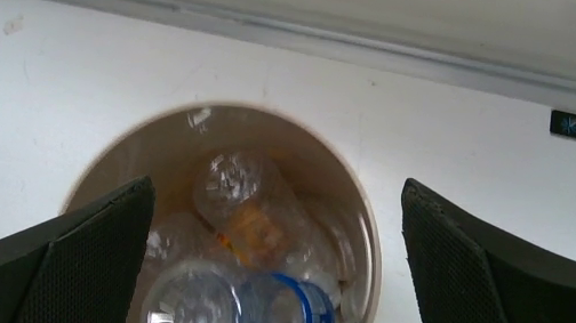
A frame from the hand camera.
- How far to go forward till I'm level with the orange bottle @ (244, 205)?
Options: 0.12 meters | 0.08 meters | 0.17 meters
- 0.08 meters
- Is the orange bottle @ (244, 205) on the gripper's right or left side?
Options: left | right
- left
